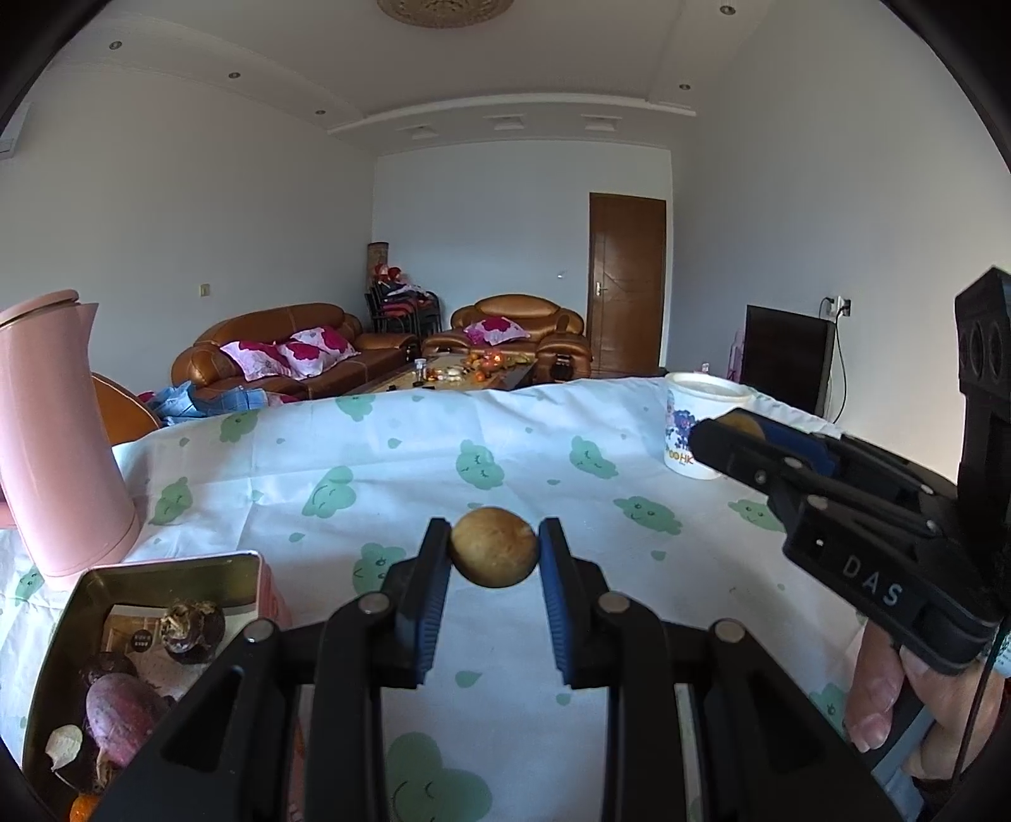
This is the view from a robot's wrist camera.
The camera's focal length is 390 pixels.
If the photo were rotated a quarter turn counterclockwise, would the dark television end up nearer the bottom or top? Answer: top
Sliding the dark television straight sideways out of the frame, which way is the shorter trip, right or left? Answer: right
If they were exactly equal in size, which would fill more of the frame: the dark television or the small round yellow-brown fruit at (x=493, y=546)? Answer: the small round yellow-brown fruit
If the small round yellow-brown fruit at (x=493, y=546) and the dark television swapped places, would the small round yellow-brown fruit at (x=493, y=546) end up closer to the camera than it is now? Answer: no
